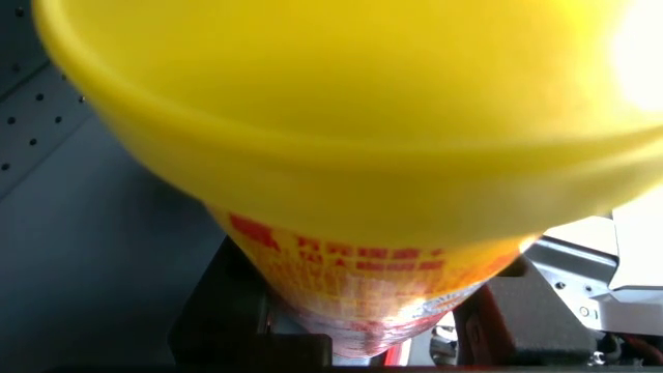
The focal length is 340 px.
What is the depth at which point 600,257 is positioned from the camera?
0.421 metres

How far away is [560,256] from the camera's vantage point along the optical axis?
0.420 meters

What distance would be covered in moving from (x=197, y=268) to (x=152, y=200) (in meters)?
0.062

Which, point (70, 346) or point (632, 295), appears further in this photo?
point (632, 295)

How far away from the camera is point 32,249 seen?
8.27 inches

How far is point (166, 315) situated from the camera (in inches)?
8.22

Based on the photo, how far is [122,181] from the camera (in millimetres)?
245

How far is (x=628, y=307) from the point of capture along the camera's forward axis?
0.397 m

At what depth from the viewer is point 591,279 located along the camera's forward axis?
423 mm

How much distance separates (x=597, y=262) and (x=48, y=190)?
1.872 feet

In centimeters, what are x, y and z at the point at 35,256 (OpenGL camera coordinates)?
(-18.4, -4.1, -20.8)

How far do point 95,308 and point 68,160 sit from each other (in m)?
0.115

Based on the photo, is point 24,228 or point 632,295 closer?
point 24,228

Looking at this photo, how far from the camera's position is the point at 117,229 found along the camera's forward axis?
0.227 meters

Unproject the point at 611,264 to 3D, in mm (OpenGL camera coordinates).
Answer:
(354, -93, -422)

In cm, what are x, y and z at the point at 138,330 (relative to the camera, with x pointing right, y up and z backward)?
(-11.6, -8.4, -20.2)

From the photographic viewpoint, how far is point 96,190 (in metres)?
0.237

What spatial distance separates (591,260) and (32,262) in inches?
21.85

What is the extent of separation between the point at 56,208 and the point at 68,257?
0.128 ft

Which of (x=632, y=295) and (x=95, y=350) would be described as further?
(x=632, y=295)

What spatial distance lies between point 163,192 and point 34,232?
0.260 ft
